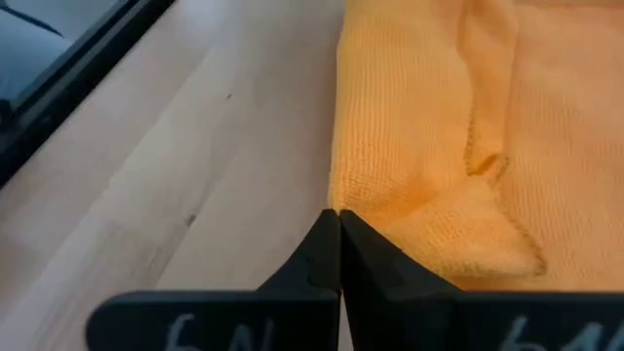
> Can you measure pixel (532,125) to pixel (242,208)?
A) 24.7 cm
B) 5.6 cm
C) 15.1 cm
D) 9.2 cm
C
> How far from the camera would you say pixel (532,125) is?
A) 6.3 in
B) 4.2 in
A
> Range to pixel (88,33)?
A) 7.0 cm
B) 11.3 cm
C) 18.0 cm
C
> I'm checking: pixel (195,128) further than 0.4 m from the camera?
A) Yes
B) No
B
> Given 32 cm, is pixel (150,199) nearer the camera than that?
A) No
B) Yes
B
